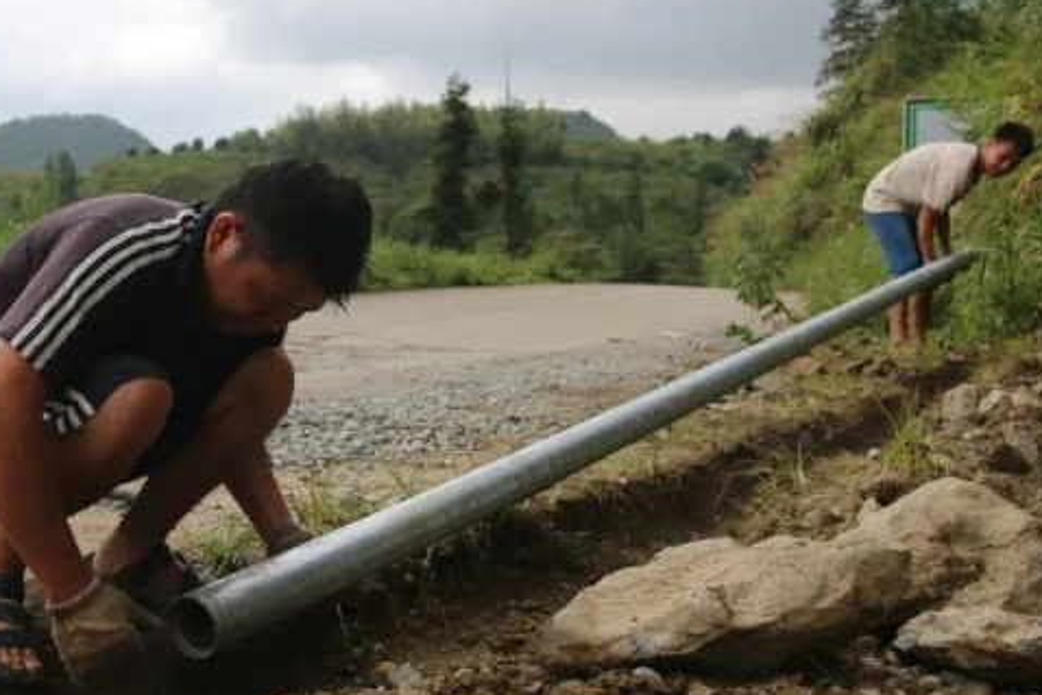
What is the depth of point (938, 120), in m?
7.14
